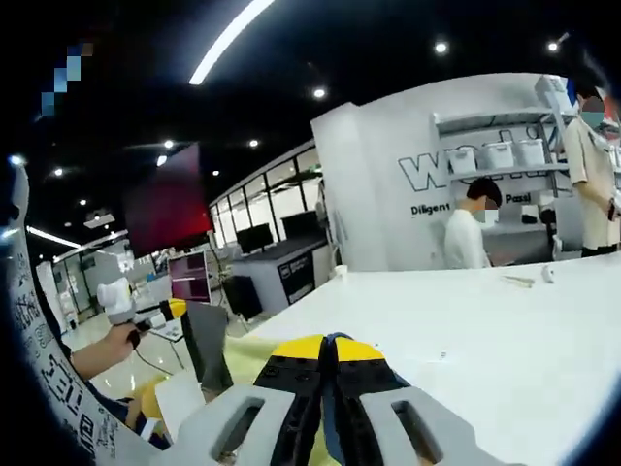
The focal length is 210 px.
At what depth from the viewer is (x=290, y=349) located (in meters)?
0.09

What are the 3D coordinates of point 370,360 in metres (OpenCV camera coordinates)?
(0.023, 0.054, 0.080)

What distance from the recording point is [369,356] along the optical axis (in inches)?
3.28

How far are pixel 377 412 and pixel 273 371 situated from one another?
46 millimetres

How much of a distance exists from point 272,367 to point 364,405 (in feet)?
0.14

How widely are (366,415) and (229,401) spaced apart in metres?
0.04

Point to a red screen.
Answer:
(164, 208)

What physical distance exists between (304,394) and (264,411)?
0.058 feet

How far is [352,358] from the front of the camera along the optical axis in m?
0.08

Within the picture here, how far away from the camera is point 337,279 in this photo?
1.02m

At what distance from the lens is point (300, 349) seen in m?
0.09

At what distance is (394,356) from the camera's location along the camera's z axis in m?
0.43

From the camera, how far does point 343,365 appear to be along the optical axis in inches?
3.06

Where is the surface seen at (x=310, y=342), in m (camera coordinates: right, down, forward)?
(-0.005, 0.053, 0.098)

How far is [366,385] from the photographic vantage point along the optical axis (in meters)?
0.06
